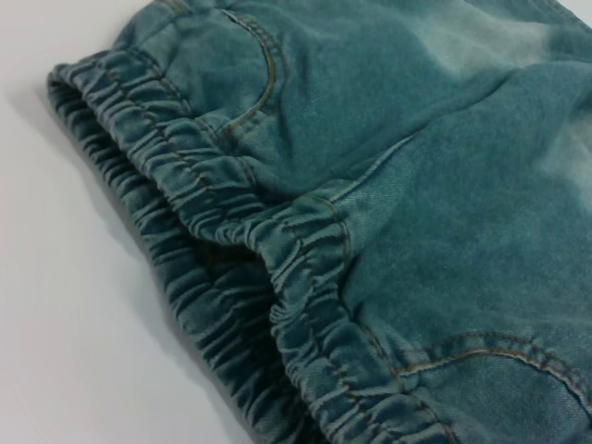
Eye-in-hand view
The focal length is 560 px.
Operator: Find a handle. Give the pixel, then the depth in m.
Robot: not in view
Operator: Give a pixel on the gathered waistband, and its distance along the optical axis in m.
Robot: <278, 251>, 0.195 m
Operator: How far is the spot at pixel <98, 178> from where the picture was taken? (Unit: m)
Robot: 0.223
Operator: i need the depth for the spot at pixel <266, 224>
(Unit: m)
Robot: 0.196
